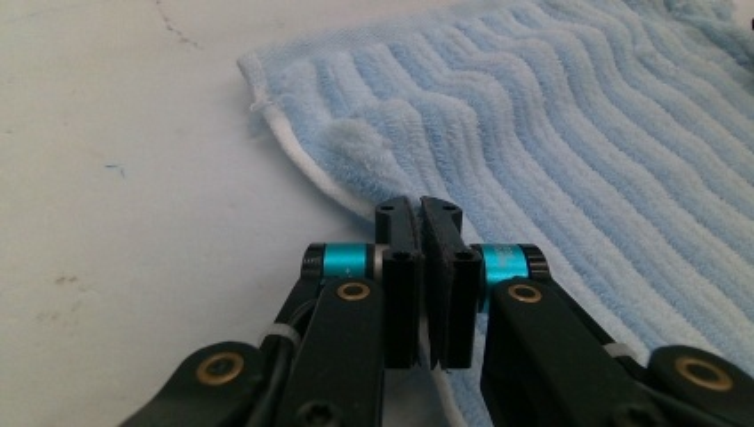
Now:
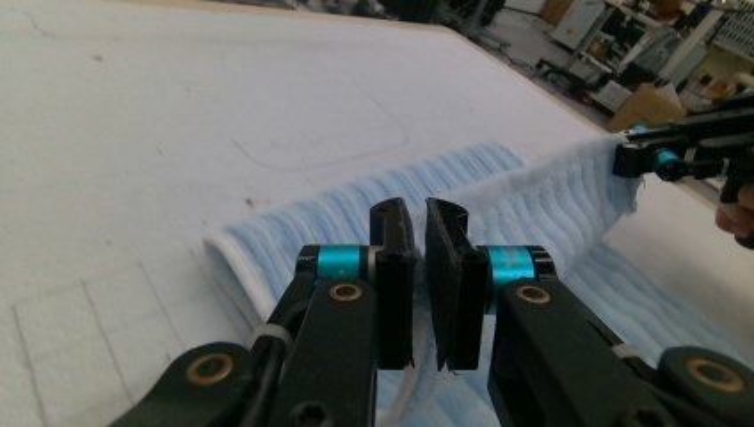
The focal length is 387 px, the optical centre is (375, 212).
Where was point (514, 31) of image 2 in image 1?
out of view
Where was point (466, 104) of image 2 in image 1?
out of view
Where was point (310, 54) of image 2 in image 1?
out of view
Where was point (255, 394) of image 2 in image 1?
on the gripper
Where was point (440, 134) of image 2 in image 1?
out of view
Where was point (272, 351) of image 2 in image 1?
on the gripper
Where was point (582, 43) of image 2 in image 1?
out of view
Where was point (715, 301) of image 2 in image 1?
out of view
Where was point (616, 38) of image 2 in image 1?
out of view
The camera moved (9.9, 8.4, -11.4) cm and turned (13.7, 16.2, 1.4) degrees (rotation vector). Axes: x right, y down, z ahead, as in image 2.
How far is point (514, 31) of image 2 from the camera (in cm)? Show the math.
Same point in image 1: out of view, so can't triangulate
Estimated depth ≈ 382.8 cm
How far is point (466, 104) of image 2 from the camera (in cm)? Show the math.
Same point in image 1: out of view, so can't triangulate
Estimated depth ≈ 42.5 cm
